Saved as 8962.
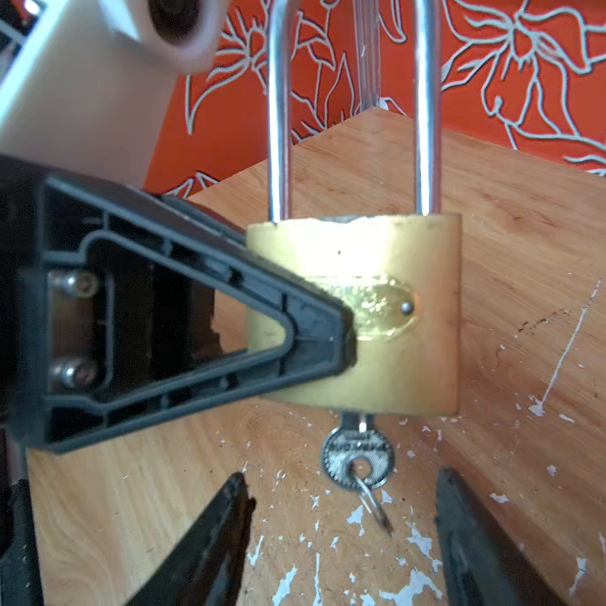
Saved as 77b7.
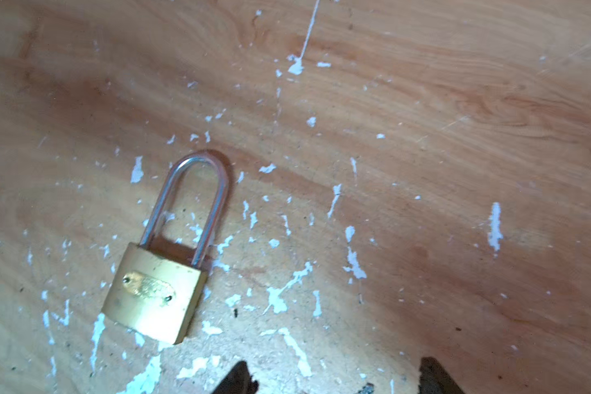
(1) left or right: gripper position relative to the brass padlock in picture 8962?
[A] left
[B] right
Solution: A
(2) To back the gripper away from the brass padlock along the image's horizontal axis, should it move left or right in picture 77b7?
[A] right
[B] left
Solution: A
